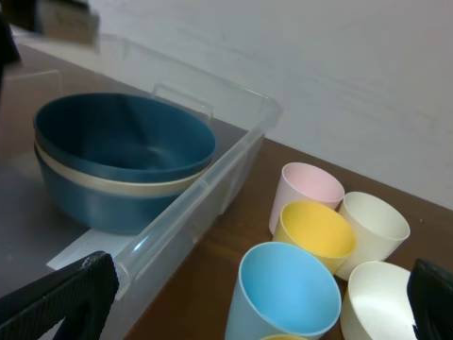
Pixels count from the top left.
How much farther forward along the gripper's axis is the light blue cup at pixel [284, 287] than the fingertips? 12.1 centimetres ahead.
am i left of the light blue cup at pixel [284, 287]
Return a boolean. true
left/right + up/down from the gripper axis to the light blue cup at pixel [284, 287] Move 2.2 centimetres right and 12.7 centimetres down.
